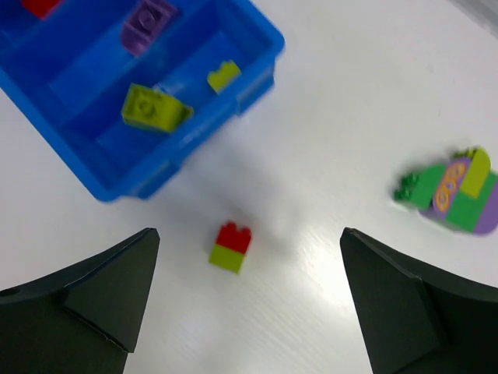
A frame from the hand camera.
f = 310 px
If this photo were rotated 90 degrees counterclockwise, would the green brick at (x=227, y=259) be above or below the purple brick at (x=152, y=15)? Above
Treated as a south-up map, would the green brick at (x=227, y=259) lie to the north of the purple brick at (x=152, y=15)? Yes
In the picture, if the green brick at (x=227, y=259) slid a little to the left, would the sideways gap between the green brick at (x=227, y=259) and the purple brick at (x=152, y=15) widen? No
